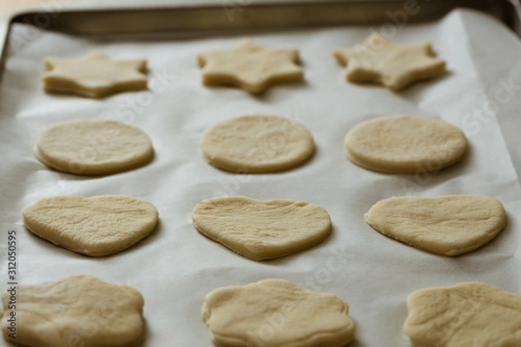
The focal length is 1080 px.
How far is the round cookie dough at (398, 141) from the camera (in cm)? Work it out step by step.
Edges: (344, 144), (467, 144)
Real size ≈ 6.6 cm
Apparent size = 467 − 344 = 123 px
Distance = focal length × real size / apparent size = 1080 × 6.6 / 123 = 58.0 cm
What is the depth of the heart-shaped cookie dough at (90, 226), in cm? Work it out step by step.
Edges: (23, 222), (158, 220)
Real size ≈ 6.5 cm
Apparent size = √((158 − 23)² + (222 − 220)²) = 135 px
Distance = focal length × real size / apparent size = 1080 × 6.5 / 135 = 52.0 cm
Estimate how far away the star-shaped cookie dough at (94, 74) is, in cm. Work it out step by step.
Edges: (43, 76), (146, 76)
Real size ≈ 6.1 cm
Apparent size = 146 − 43 = 103 px
Distance = focal length × real size / apparent size = 1080 × 6.1 / 103 = 64.0 cm
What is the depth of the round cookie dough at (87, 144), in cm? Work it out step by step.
Edges: (35, 147), (153, 147)
Real size ≈ 6.3 cm
Apparent size = 153 − 35 = 118 px
Distance = focal length × real size / apparent size = 1080 × 6.3 / 118 = 57.7 cm
